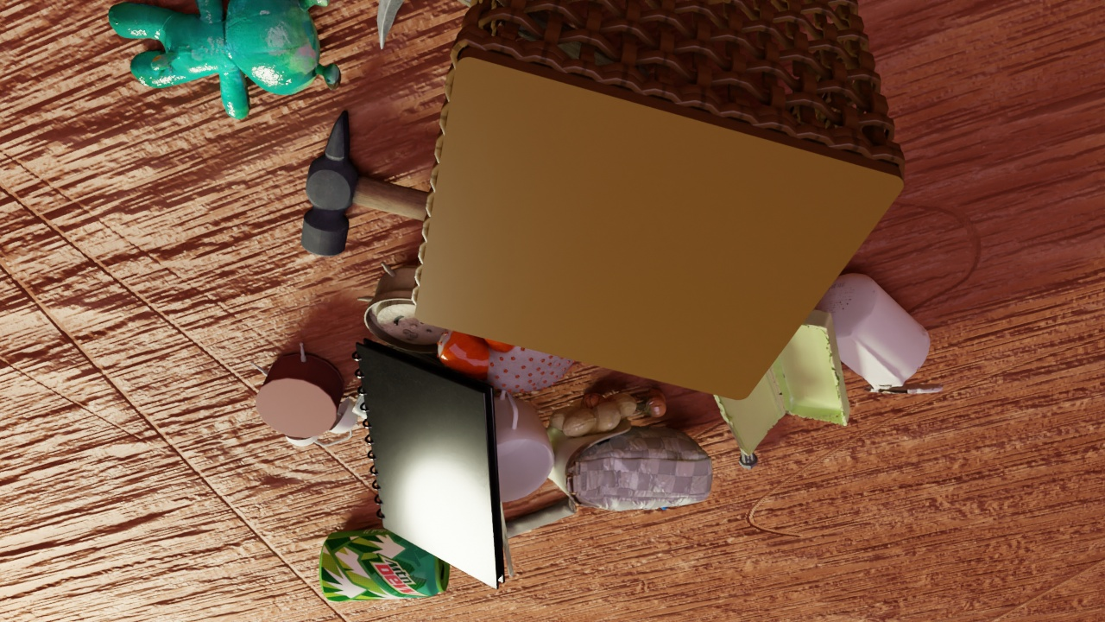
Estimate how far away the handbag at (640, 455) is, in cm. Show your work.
Opposite edges: (549, 474), (713, 474)
Actual span ≈ 17.3 cm
Span in the image = 713 − 549 = 164 px
Focal length ≈ 790 px
Depth = focal length × actual span ÷ span in the image = 790 × 17.3 ÷ 164 = 83.3 cm
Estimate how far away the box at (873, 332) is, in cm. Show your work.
Opposite edges: (827, 291), (914, 373)
Actual span ≈ 11.7 cm
Span in the image = √((914 − 827)² + (373 − 291)²) = 120 px
Depth = focal length × actual span ÷ span in the image = 790 × 11.7 ÷ 120 = 77.0 cm
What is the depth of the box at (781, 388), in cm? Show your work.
Opposite edges: (720, 412), (840, 359)
Actual span ≈ 12.9 cm
Span in the image = √((840 − 720)² + (412 − 359)²) = 131 px
Depth = focal length × actual span ÷ span in the image = 790 × 12.9 ÷ 131 = 77.8 cm
